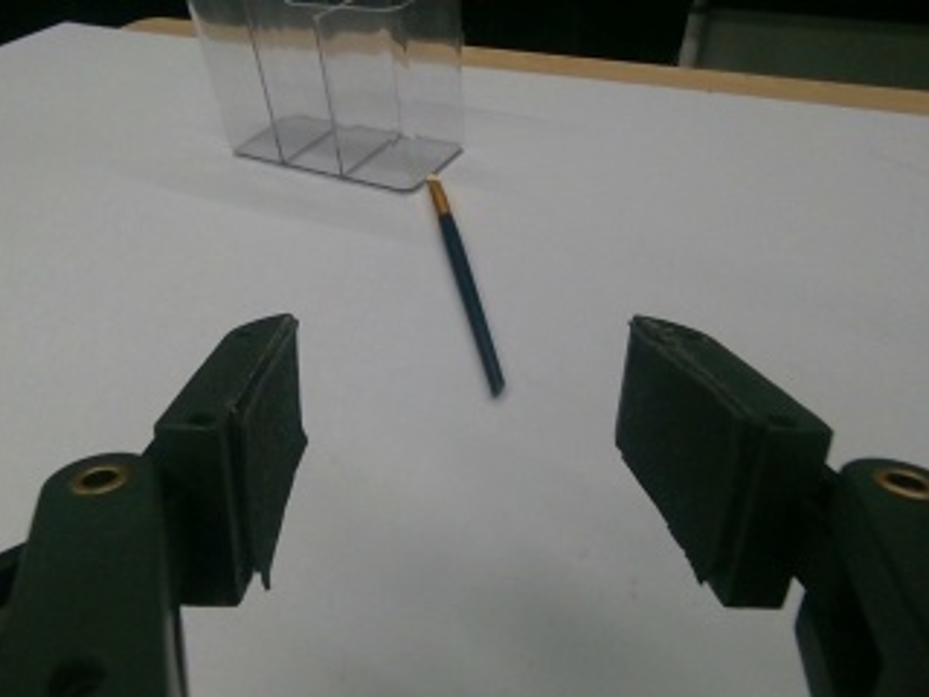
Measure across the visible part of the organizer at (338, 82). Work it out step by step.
Actual size ≈ 13.4 cm
Opposite edges: (216, 95), (460, 95)
Apparent size = 460 - 216 = 244 px
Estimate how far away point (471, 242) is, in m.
0.282
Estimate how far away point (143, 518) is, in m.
0.063
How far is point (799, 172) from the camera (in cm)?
30.2
